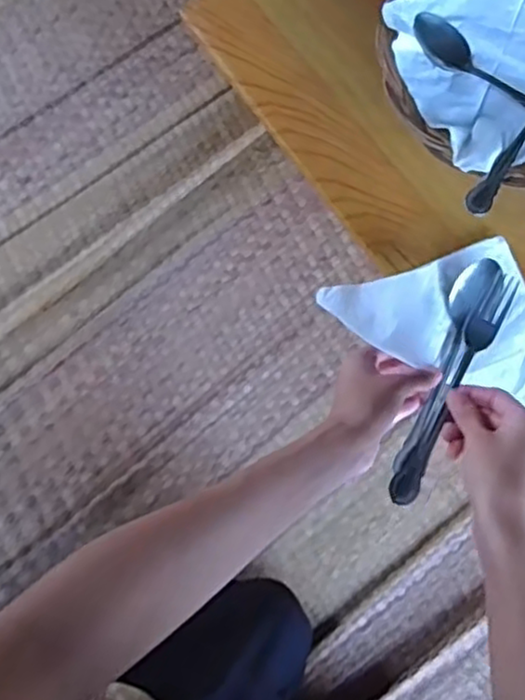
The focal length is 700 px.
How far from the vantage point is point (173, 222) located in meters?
0.92

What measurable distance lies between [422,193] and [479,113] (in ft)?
0.28

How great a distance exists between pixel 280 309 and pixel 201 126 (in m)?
0.26

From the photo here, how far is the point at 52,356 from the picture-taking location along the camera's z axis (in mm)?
930

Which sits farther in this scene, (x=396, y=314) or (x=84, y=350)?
(x=84, y=350)

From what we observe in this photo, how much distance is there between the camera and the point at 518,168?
0.53 metres

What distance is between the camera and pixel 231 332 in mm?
903

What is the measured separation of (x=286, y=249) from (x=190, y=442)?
0.26 metres

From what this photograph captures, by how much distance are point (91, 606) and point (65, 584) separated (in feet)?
0.06

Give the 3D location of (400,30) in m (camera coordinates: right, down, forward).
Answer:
(0.112, -0.266, 0.536)

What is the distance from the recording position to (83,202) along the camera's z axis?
0.93 meters

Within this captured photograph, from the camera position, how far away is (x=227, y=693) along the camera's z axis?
545 mm

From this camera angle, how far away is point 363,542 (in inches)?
33.98

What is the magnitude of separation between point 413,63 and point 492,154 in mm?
106

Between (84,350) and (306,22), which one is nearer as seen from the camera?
(306,22)

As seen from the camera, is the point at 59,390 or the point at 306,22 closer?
the point at 306,22

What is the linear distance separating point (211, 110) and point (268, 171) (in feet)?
0.36

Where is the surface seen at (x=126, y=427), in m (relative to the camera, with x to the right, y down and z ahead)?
(-0.153, 0.082, 0.913)

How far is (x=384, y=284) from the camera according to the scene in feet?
1.81

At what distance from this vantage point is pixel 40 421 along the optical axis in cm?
93.1

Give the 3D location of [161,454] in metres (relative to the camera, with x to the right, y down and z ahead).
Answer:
(-0.111, 0.113, 0.904)
